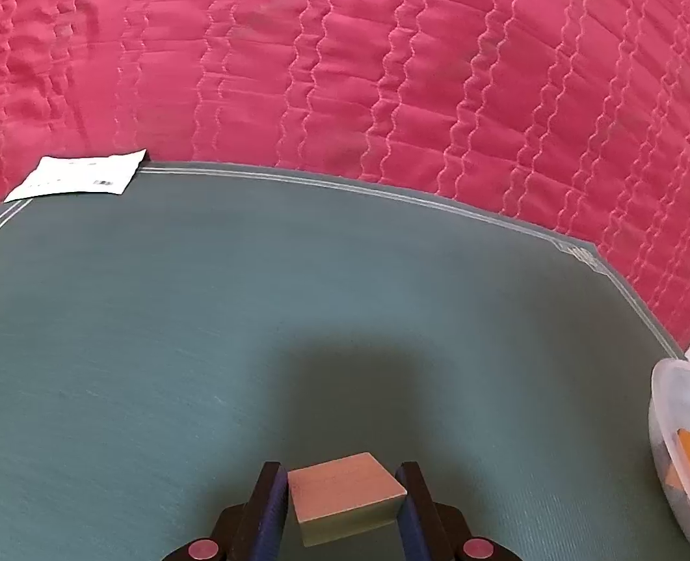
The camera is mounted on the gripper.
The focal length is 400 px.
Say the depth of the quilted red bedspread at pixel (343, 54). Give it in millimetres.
~404 mm

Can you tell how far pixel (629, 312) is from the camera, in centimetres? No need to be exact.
~39 cm

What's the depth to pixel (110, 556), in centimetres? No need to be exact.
~10 cm

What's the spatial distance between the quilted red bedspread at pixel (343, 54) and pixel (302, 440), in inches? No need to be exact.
~16 in

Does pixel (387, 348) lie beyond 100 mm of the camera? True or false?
true

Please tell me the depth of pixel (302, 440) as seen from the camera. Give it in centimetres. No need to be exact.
~17 cm

